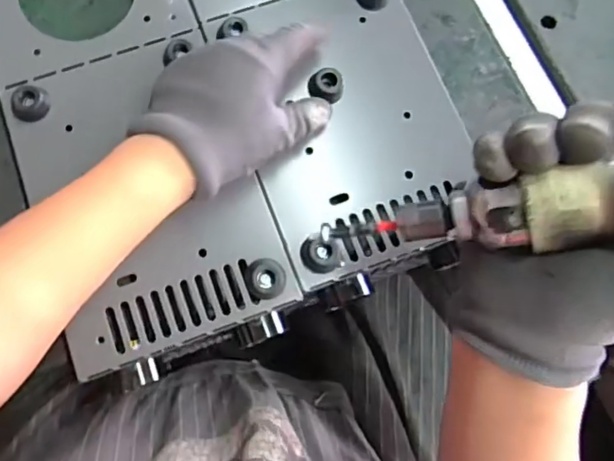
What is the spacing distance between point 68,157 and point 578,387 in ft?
1.032

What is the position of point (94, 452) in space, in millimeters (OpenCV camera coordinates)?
(-132, 135, 335)

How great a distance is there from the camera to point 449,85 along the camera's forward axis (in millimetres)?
422

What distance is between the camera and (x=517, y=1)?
441 millimetres

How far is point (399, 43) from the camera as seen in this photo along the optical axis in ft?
1.324

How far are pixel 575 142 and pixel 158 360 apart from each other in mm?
270

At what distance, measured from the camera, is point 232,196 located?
0.362m

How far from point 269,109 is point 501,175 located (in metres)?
0.138

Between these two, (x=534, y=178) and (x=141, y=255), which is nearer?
(x=534, y=178)

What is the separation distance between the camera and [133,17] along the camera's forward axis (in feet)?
1.229

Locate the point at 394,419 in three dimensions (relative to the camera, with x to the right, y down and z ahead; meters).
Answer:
(0.066, 0.150, 0.476)

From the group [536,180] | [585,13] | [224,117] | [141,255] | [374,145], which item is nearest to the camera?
[536,180]

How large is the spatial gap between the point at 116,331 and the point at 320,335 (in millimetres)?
243

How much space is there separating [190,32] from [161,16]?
0.025m

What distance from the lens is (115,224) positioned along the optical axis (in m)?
0.287

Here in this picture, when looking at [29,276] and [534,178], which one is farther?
[29,276]

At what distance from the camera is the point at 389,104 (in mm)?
398

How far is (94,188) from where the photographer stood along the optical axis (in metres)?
0.290

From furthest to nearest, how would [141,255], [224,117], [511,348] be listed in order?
1. [141,255]
2. [224,117]
3. [511,348]

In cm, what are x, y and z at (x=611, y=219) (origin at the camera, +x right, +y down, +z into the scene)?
(11.6, -0.6, 23.6)

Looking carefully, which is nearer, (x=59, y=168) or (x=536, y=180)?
(x=536, y=180)

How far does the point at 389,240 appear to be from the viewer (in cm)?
37.8

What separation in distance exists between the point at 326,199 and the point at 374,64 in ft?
0.353
